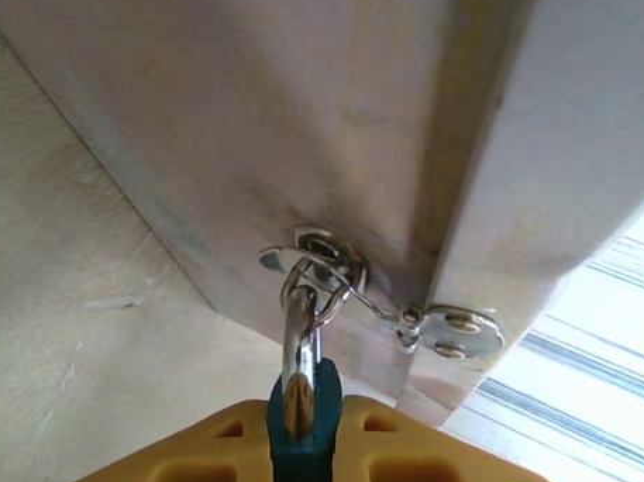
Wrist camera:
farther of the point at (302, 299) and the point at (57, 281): the point at (57, 281)
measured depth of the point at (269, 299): 12.7 centimetres
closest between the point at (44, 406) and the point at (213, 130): the point at (213, 130)
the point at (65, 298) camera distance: 11.7 centimetres
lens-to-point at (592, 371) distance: 64.9 centimetres
